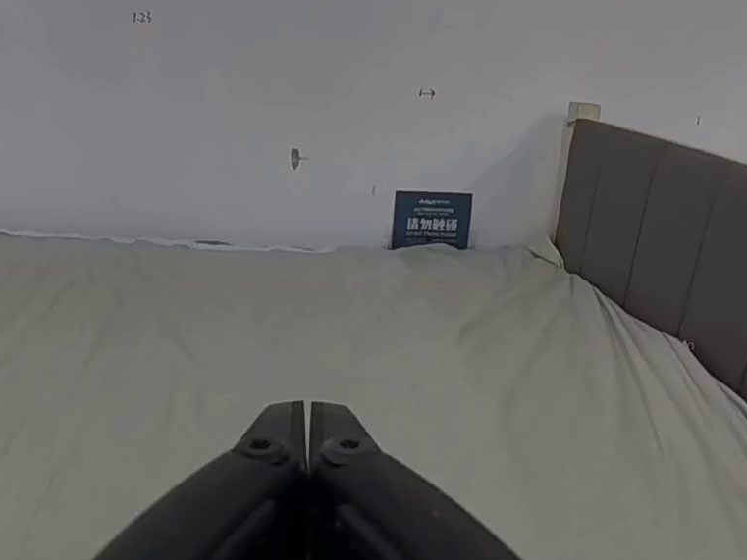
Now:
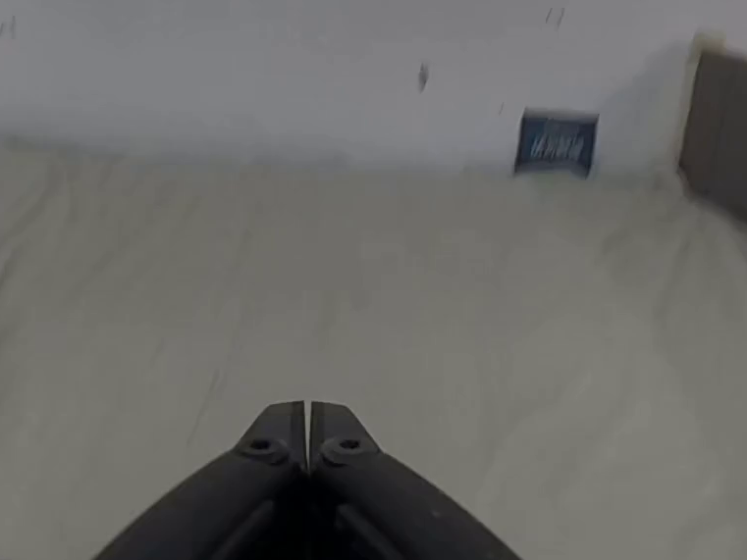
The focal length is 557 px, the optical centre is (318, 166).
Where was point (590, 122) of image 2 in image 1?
[465, 198]
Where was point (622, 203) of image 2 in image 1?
[495, 281]
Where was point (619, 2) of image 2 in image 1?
[493, 79]
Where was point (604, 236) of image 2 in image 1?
[464, 319]
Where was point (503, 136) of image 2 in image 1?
[375, 216]
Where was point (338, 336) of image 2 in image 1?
[177, 432]
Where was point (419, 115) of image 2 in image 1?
[294, 196]
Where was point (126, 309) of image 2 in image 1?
out of view
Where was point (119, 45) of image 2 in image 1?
[3, 125]
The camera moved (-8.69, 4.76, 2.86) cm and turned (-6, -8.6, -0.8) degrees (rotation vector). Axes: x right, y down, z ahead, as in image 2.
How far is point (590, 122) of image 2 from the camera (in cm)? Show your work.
Match in image 1: (465, 198)
Lens distortion: too large to triangulate
Estimated depth ≈ 113.6 cm
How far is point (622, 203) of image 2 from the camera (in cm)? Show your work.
Match in image 1: (495, 281)
Lens distortion: too large to triangulate
Estimated depth ≈ 89.2 cm
